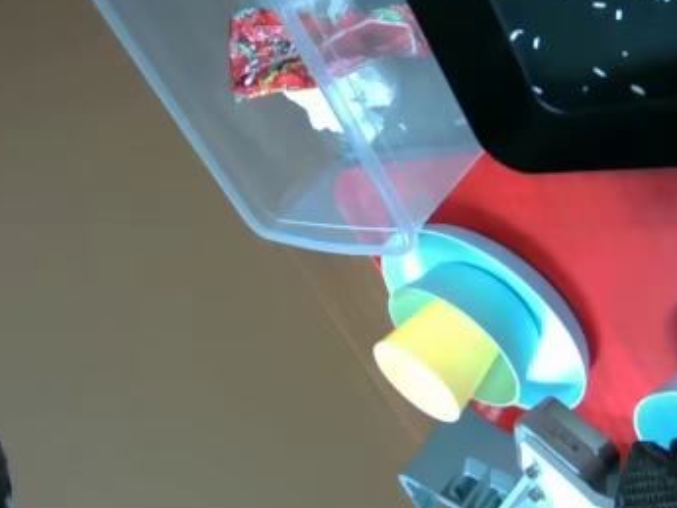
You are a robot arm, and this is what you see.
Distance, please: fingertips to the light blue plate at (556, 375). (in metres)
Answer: Looks like 0.418 m.
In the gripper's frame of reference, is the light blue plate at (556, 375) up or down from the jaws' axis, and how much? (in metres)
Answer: It's 0.220 m down in the gripper's frame.
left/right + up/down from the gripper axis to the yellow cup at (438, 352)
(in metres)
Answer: The gripper should go 0.084 m right and 0.185 m down.
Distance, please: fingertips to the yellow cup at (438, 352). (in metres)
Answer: Looks like 0.352 m.
